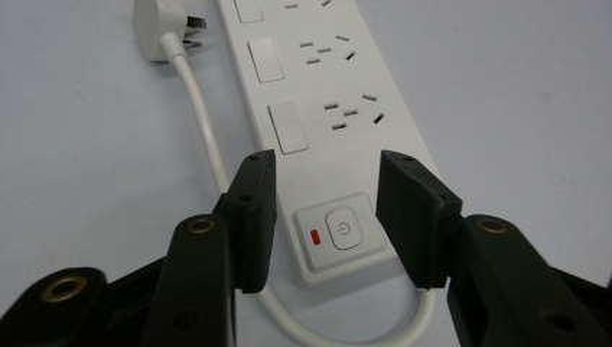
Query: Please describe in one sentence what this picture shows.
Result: The picture shows a white power strip with its cord and plug lying on a pale surface, viewed between the two dark jaws of a gripper.
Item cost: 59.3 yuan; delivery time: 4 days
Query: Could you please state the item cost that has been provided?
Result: The item cost provided is 59.3 yuan.
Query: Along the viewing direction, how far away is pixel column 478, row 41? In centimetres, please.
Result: 24.0
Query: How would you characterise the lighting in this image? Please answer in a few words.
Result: Rather dim, soft and even.
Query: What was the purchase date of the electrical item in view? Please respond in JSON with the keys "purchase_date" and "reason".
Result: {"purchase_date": null, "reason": "The purchase date cannot be determined from the photo."}
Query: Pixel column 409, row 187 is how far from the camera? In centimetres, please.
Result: 8.9
